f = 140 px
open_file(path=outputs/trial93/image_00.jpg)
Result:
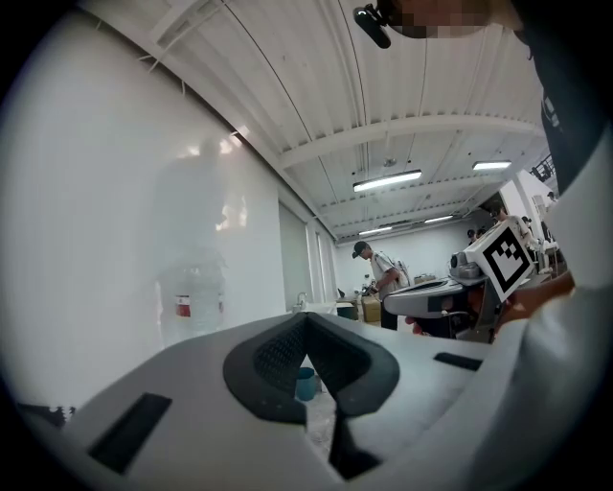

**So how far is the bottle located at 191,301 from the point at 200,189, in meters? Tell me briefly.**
That's roughly 0.78 meters.

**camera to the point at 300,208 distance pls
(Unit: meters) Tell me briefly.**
Looks like 2.85 meters.

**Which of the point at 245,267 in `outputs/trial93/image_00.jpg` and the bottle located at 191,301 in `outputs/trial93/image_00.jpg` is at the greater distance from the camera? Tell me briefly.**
I'd go with the point at 245,267 in `outputs/trial93/image_00.jpg`.

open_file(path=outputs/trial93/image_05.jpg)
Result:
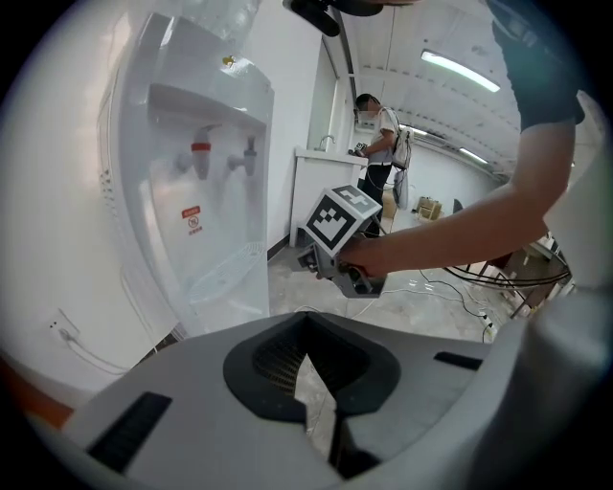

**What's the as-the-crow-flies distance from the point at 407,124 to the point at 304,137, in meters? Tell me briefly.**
approx 4.29 meters

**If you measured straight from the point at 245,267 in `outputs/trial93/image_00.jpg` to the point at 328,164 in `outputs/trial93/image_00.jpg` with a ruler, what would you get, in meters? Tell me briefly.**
It comes to 1.90 meters.

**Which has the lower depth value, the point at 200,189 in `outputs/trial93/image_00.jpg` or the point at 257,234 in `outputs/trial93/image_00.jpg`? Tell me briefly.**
It's the point at 200,189 in `outputs/trial93/image_00.jpg`.

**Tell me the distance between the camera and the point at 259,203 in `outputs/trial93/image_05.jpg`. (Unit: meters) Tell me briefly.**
Depth: 0.34 meters.

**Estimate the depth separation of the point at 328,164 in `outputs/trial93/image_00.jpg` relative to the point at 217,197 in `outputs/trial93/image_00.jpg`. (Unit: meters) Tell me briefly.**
1.05 meters, approximately.

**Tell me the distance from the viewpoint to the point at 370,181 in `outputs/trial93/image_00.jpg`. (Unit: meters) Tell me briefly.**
Around 1.99 meters.

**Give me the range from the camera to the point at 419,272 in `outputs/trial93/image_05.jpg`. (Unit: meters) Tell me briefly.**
1.13 meters, roughly.

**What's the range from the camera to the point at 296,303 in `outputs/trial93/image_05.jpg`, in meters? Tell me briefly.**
Roughly 0.77 meters.

